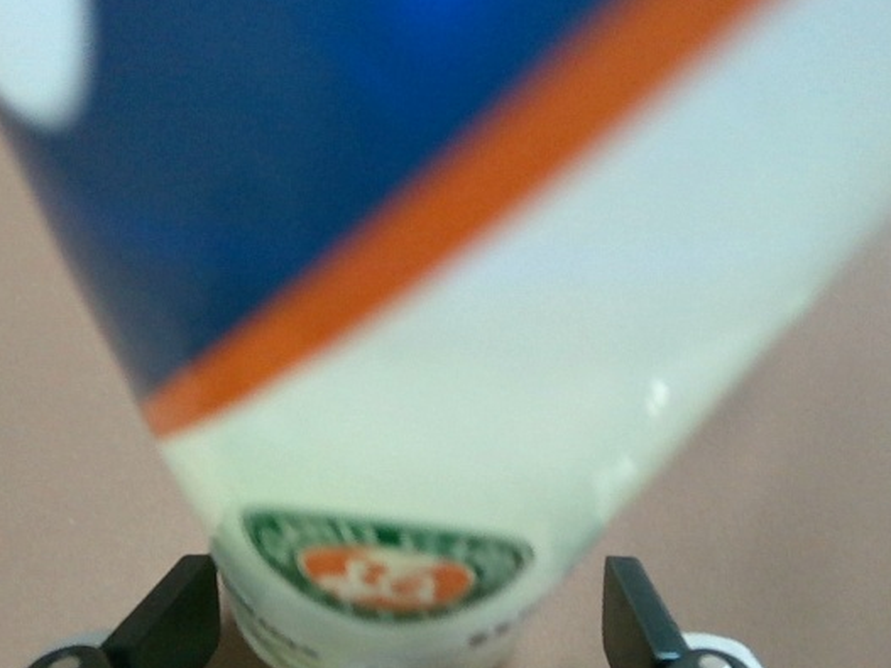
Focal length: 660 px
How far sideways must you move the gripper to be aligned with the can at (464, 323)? 1.2 cm to the right.
